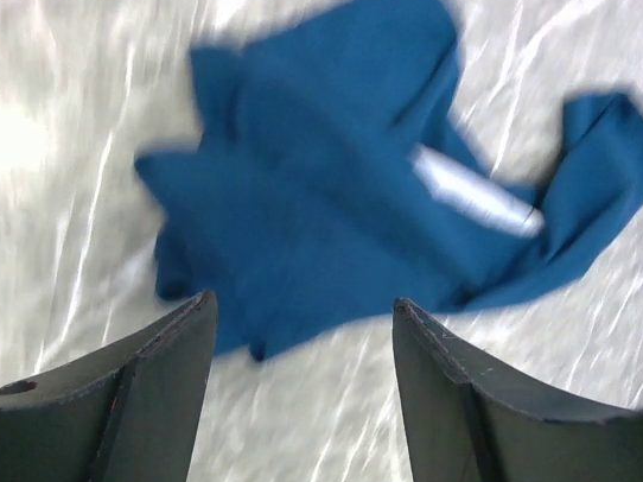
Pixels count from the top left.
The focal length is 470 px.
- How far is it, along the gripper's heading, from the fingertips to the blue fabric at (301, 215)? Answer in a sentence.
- The axial distance from the jaws to the blue fabric is 11.6 centimeters.
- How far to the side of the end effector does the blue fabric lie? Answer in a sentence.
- The sideways correction needed to align the end effector with the blue fabric is 0.8 centimeters to the left.
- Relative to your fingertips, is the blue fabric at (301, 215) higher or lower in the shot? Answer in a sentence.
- In the shot, the blue fabric at (301, 215) appears higher than the fingertips.
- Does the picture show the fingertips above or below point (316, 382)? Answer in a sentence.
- In the picture, the fingertips are above point (316, 382).
